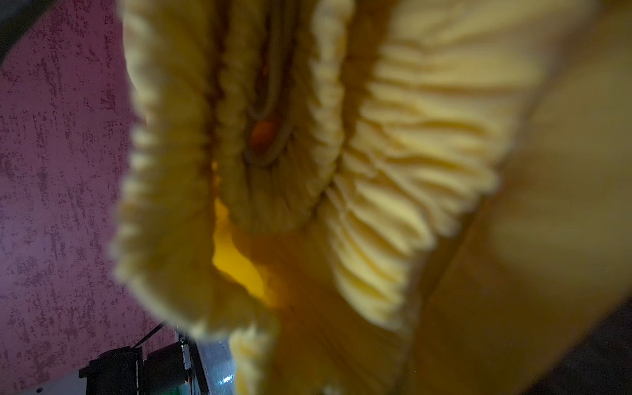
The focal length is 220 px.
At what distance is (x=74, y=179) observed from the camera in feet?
1.63

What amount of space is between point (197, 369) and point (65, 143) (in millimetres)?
524

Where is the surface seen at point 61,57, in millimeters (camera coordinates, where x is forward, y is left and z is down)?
(460, 521, -263)

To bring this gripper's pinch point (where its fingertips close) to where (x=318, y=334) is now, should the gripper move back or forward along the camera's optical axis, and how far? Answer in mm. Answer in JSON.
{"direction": "back", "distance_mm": 23}

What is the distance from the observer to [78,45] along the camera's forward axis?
0.47m

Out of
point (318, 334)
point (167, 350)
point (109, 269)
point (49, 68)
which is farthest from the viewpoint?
point (109, 269)

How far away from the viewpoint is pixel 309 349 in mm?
68

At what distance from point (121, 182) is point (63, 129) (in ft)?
0.46

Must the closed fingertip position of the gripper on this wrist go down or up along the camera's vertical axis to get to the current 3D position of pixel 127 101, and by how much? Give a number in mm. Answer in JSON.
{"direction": "up", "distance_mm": 256}

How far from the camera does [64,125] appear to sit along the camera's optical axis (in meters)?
0.48

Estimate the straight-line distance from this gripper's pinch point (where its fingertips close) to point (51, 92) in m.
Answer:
0.70

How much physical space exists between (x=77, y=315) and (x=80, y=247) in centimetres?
16.1

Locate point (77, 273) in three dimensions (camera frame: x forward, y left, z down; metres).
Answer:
(0.523, 0.555, 0.180)

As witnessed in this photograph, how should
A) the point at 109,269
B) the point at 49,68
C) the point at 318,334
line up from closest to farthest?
the point at 318,334
the point at 49,68
the point at 109,269

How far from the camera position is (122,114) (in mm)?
533

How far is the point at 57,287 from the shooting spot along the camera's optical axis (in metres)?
0.51

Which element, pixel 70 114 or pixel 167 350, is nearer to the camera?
pixel 167 350

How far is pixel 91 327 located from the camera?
55.4cm

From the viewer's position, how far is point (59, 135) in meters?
0.47

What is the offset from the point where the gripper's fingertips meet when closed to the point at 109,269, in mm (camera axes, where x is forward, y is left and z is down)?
(463, 510, 132)

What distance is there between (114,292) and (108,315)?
0.06m

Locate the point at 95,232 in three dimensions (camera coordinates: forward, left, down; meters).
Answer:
(0.531, 0.521, 0.090)

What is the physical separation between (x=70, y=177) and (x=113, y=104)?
18.0cm

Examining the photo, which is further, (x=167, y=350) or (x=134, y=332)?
(x=134, y=332)

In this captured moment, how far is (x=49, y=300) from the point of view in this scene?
0.50 metres

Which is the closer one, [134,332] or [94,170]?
[94,170]
